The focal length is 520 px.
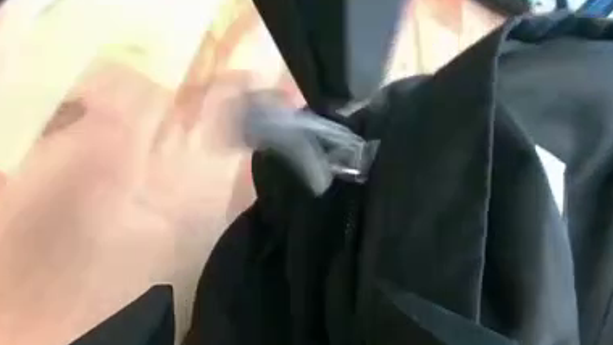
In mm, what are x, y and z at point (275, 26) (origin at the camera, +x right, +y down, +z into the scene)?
(-7, -30, 111)

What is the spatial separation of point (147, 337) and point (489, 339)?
51 mm

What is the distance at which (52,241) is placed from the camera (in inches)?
7.09

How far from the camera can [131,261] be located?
19.2 cm

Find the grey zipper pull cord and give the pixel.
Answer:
[291,134]

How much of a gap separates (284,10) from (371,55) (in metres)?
0.020

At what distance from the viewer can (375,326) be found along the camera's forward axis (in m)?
0.100

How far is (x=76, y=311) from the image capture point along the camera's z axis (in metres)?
0.167

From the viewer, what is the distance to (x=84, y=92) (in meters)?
0.238

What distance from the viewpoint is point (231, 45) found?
0.325 m

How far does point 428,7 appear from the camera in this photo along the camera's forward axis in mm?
538

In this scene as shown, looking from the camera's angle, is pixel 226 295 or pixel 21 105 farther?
pixel 21 105

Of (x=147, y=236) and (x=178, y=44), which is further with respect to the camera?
(x=178, y=44)

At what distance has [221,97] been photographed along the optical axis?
0.287 meters

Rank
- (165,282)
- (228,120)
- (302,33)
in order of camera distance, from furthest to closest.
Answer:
(228,120) > (165,282) > (302,33)

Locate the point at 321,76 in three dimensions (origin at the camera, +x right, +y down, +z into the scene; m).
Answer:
(0.002, -0.019, 0.106)

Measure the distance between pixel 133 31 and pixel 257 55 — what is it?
8.0 cm

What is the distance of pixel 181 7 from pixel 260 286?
227mm
